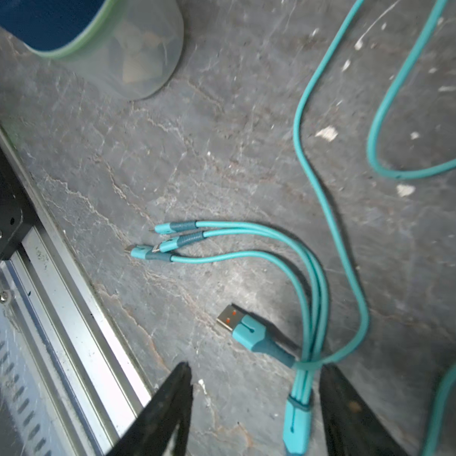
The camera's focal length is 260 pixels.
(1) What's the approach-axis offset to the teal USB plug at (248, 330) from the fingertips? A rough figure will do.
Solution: 4 cm
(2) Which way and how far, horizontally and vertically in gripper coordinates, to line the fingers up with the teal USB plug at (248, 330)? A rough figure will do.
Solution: Left by 1 cm, down by 3 cm
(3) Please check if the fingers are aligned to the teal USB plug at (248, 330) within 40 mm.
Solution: Yes
